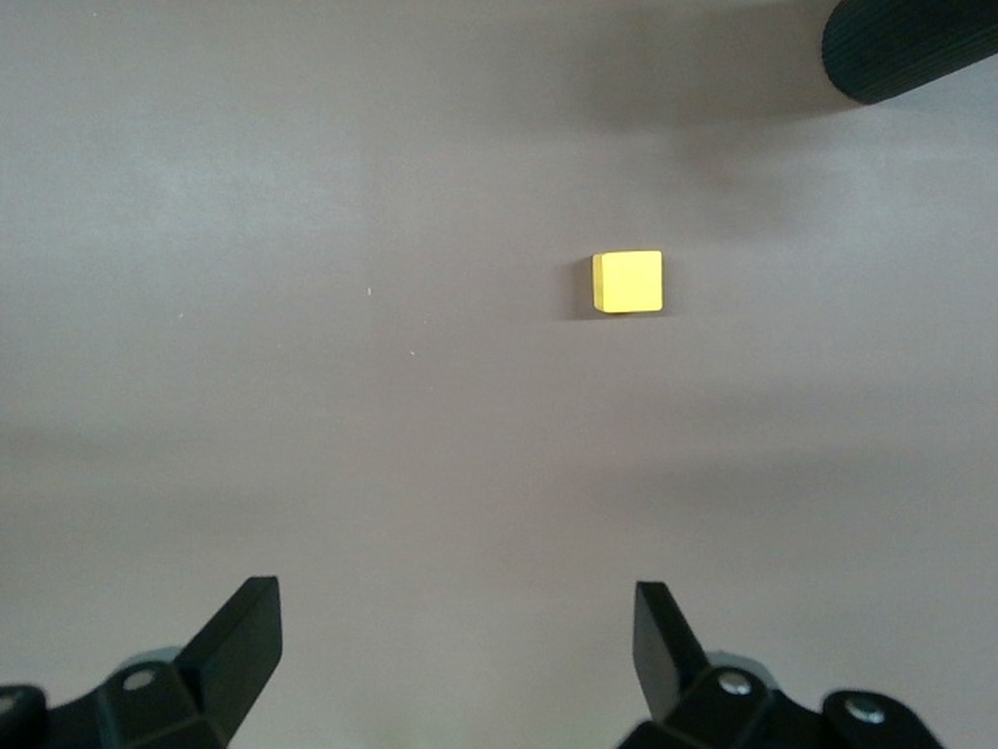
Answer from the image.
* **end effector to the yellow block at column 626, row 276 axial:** 0.35m.
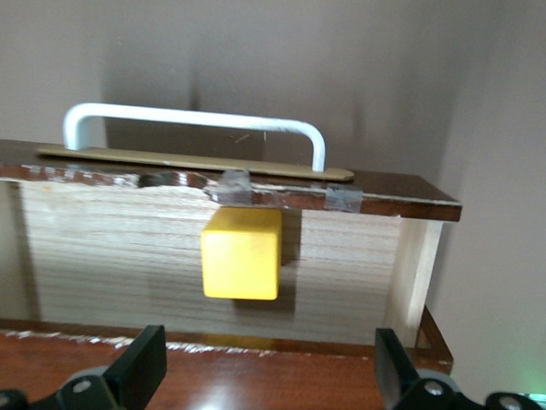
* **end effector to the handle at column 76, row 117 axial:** 0.07m.
